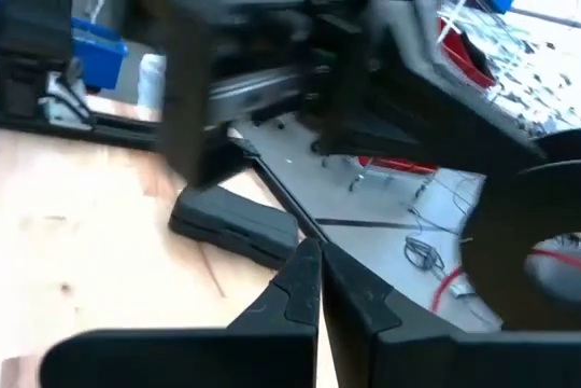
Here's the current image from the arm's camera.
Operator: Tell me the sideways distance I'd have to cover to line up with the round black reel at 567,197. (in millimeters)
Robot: Right by 76 mm.
